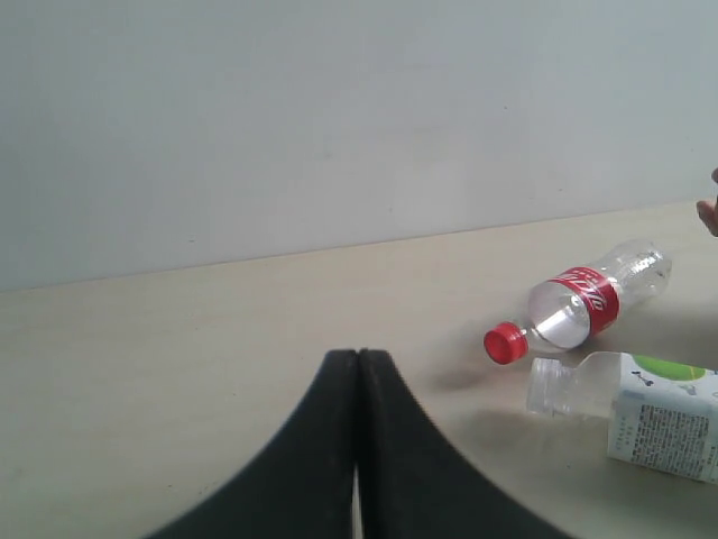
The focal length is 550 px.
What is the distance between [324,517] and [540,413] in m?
0.401

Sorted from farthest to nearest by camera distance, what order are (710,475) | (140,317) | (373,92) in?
(373,92) → (140,317) → (710,475)

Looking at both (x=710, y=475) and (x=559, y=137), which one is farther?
(x=559, y=137)

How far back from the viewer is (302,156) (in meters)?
0.655

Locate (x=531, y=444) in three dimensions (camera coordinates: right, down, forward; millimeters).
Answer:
(124, 141, 395)

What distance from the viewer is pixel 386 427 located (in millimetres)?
85

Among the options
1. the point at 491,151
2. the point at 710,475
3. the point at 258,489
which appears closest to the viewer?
the point at 258,489

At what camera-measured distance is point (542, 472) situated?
0.372 m

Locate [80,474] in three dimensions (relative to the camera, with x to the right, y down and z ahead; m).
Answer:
(-0.192, 0.159, 0.388)

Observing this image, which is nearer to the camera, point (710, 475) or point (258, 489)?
point (258, 489)

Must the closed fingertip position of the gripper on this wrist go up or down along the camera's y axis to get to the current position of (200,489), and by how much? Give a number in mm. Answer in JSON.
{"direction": "down", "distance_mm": 131}

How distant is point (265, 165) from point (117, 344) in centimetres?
25.3

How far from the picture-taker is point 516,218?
769mm

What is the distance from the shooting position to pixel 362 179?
686mm

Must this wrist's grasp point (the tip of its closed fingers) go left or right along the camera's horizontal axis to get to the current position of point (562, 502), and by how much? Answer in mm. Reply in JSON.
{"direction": "right", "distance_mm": 127}

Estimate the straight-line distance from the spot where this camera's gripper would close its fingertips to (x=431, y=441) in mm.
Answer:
40

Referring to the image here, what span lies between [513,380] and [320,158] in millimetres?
342

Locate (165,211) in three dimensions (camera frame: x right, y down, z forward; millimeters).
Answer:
(-225, -39, 652)

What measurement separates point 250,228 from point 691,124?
0.612 metres

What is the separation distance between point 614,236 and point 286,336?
1.506ft

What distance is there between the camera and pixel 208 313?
58.3 centimetres

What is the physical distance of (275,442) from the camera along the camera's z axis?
0.080 metres

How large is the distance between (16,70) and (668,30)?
0.739 m

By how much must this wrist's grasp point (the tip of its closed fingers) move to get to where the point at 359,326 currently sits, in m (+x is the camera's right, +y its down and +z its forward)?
(0.001, 0.049, 0.428)

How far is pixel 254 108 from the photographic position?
0.617 metres

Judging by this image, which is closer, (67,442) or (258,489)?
(258,489)

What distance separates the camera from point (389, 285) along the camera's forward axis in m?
0.622
